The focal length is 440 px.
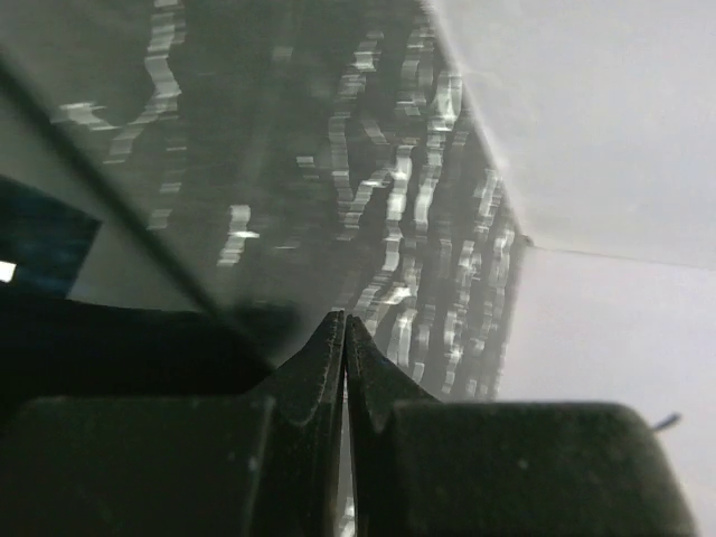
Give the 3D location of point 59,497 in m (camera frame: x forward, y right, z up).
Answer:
(0.029, -0.020, -0.015)

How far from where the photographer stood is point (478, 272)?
35.9 cm

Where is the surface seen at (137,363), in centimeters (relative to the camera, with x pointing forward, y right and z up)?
(9.3, -4.5, -1.9)

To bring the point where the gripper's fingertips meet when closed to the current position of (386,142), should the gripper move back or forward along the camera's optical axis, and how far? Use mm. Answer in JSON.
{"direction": "forward", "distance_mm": 31}

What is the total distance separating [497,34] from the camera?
0.216 meters

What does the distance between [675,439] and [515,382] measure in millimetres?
173

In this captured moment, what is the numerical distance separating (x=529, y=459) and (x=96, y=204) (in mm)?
81

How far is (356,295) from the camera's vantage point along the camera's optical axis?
177mm

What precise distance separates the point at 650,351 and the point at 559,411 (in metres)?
0.581

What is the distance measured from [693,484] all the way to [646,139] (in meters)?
0.396

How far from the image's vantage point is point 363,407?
76 millimetres

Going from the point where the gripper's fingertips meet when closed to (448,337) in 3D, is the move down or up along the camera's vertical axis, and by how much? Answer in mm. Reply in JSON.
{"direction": "down", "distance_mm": 27}

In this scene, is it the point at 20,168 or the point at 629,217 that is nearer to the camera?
the point at 20,168

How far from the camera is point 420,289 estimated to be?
0.240 meters

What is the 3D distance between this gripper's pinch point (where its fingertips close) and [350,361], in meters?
0.047

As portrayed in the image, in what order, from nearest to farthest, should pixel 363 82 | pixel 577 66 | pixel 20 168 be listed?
pixel 20 168, pixel 363 82, pixel 577 66

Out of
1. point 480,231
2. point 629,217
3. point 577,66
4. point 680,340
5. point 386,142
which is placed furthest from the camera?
point 680,340

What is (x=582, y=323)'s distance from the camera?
1.776 feet

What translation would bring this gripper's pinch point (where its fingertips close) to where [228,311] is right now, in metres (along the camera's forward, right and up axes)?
(-0.034, -0.030, 0.008)

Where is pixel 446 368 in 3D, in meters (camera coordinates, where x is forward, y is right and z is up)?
(0.316, 0.070, -0.070)

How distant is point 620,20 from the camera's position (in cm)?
19.2

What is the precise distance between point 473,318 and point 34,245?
0.335m

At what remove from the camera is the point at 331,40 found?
5.42 inches

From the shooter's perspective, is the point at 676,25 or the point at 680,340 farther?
the point at 680,340

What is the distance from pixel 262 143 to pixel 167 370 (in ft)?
0.204

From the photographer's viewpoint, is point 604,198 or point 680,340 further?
point 680,340

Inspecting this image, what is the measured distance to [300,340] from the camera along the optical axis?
147 mm
